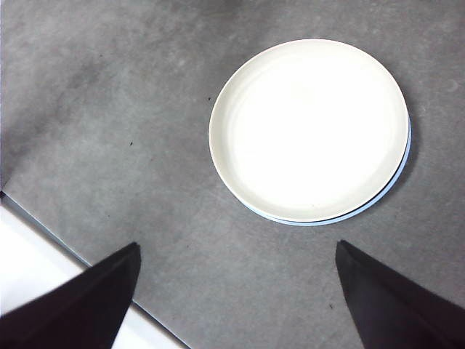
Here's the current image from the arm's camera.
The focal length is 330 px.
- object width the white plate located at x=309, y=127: 21.1 centimetres
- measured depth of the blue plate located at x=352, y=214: 31.4 centimetres
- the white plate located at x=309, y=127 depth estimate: 37.0 centimetres
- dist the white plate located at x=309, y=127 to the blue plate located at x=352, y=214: 11.1 centimetres
